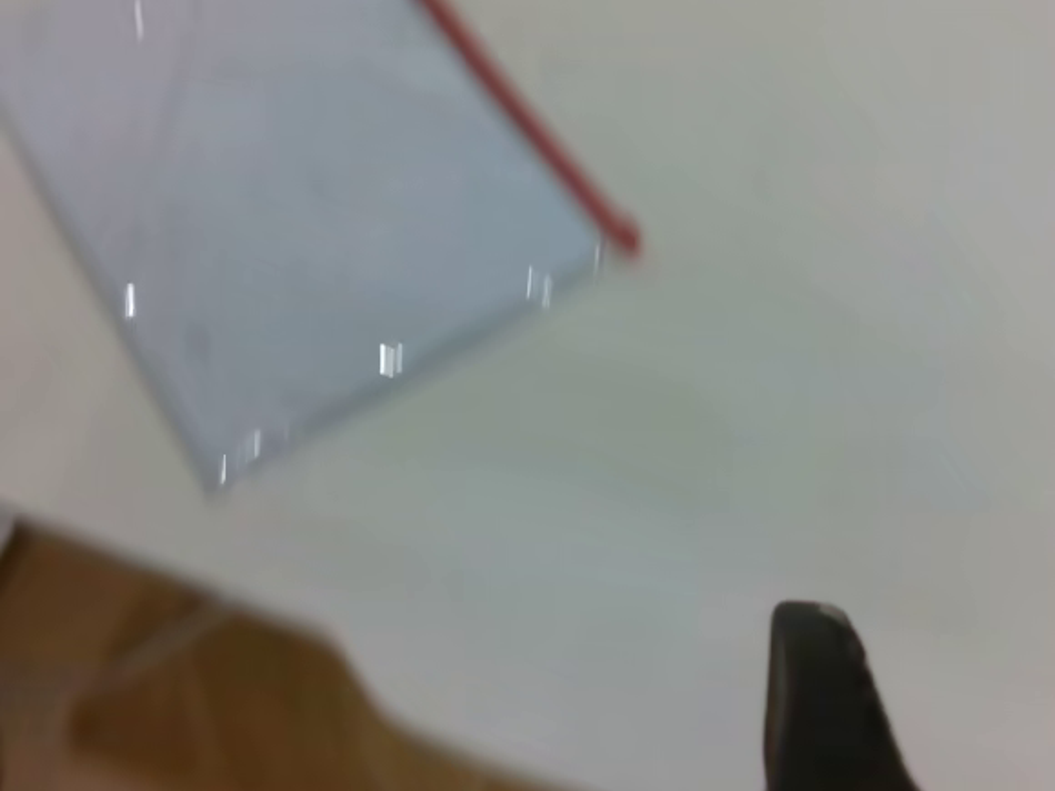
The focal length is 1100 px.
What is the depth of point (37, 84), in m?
0.589
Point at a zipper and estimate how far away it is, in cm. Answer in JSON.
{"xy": [490, 84], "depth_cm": 59.6}
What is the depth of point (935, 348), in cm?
53.4
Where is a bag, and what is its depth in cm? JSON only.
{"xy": [291, 186], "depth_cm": 56.4}
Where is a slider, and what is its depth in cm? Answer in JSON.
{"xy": [622, 244], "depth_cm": 55.7}
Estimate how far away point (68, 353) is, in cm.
52.7
